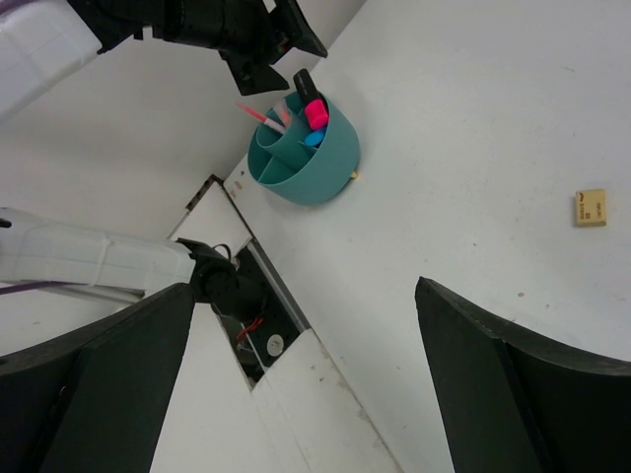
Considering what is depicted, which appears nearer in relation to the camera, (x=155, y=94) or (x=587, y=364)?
(x=587, y=364)

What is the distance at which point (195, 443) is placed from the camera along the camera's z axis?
1.897 feet

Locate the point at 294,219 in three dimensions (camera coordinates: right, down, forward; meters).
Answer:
(-0.036, -0.031, 0.605)

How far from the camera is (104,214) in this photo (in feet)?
2.397

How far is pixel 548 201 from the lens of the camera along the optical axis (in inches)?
15.25

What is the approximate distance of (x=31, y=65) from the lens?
30.5 centimetres

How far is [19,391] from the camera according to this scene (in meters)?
0.064

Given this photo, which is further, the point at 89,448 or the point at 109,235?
the point at 109,235

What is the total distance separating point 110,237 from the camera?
15.99 inches

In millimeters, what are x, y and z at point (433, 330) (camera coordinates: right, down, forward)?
(38, 30, 128)

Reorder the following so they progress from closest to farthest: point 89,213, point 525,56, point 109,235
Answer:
point 109,235 < point 525,56 < point 89,213

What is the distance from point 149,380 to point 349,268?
1.343 ft

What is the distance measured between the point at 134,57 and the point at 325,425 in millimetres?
596

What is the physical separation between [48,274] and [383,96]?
477mm

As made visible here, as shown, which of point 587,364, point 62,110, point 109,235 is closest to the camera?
point 587,364

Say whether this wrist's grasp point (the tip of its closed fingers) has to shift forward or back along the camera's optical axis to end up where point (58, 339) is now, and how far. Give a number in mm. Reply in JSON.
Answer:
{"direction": "back", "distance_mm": 57}

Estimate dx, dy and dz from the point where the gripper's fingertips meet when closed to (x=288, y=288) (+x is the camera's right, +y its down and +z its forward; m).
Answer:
(-0.037, 0.052, 0.417)

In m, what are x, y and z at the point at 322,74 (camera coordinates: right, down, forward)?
(0.010, -0.289, 0.682)

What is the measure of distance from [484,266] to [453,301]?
0.321 meters

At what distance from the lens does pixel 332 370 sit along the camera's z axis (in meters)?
0.473

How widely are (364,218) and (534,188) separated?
0.205 m

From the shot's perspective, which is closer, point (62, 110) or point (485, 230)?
point (485, 230)

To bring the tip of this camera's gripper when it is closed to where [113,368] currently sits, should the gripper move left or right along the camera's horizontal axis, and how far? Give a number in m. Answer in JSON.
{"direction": "left", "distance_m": 0.044}

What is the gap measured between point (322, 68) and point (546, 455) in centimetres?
70.7

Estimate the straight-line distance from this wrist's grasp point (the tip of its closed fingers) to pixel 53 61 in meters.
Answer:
0.311

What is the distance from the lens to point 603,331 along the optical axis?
0.327 meters

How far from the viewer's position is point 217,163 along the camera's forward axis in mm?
772
